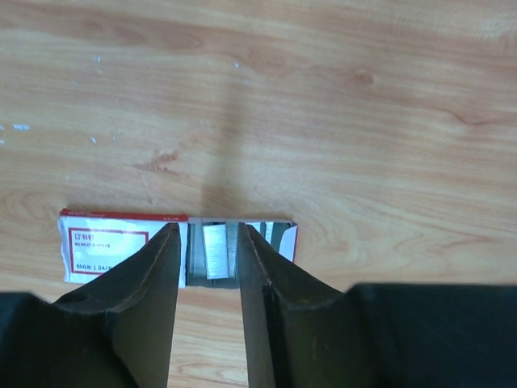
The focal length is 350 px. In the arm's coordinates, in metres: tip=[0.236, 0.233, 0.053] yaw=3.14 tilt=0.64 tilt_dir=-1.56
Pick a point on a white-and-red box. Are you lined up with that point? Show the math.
White-and-red box: at (113, 246)
Where the gripper would land if it went straight down: (209, 206)
Offset right in the picture ≈ -0.051 m
Offset up in the picture ≈ -0.018 m
Picture right, in the arm's axes = (cos(yaw), sin(yaw)) = (cos(3.14), sin(3.14)) = (-1.000, 0.002)
Picture up, in the arm's axes = (-sin(yaw), cos(yaw)) = (-0.002, -1.000)
Move = offset right × picture right + offset up × picture up = -0.051 × (-1.000, 0.002) + (-0.018) × (-0.002, -1.000) = (0.051, 0.018) m
New position = tip + move = (0.236, 0.233) + (0.051, 0.018) = (0.287, 0.251) m
Length of the move = √(0.051² + 0.018²) = 0.054 m
Lined up (within 0.02 m)? 0.054 ≥ 0.02, so no
